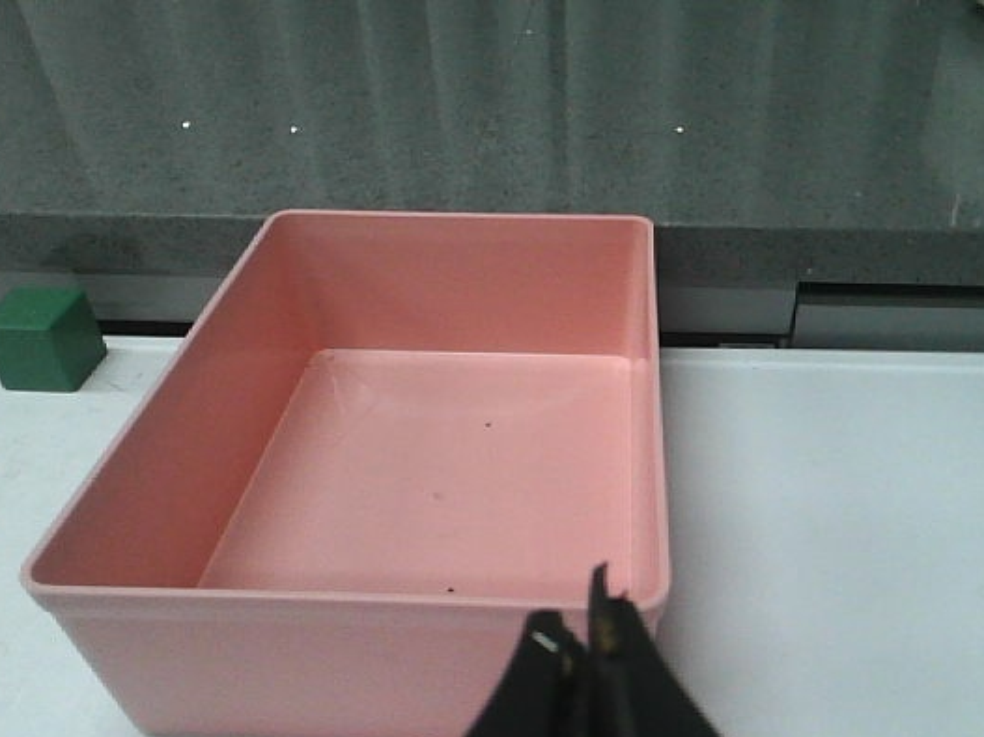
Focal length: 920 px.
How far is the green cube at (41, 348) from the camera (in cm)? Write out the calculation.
Real span ≈ 6.7 cm
Edge pixels: (41, 288), (41, 390)
Span in the image = 390 - 288 = 102 px
Distance from the camera = focal length × real span / span in the image = 920 × 6.7 / 102 = 60.4 cm
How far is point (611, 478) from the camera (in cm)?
52.9
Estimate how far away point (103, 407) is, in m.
0.590
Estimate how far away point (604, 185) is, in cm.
63.5
